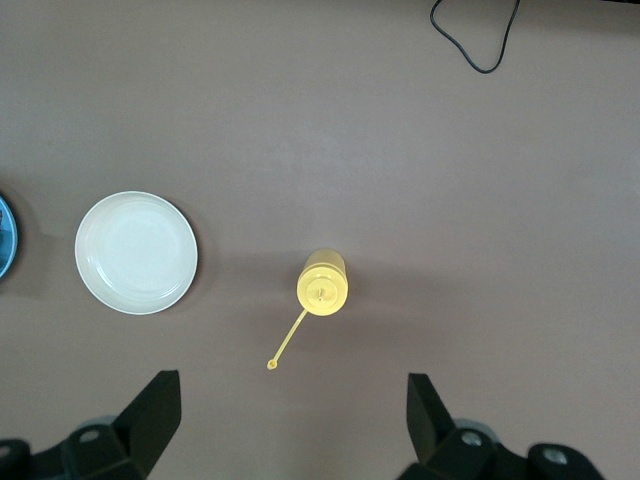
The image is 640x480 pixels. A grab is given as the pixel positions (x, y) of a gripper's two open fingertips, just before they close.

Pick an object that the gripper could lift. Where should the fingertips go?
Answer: [[290, 283], [354, 289]]

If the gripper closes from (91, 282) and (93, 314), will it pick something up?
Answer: No

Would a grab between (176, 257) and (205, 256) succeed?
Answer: Yes

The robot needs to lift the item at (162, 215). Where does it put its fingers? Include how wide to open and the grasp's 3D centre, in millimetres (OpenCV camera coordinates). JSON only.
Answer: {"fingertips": [[131, 284], [131, 316]], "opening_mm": 55, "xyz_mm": [-318, 99, 640]}

